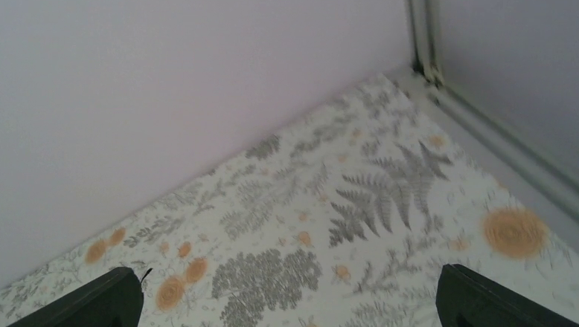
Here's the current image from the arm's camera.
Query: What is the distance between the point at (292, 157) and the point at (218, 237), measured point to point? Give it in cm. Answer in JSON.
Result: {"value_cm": 14.2}
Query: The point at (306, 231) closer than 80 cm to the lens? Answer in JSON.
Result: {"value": true}
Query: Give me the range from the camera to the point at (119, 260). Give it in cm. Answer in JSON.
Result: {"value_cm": 44.5}
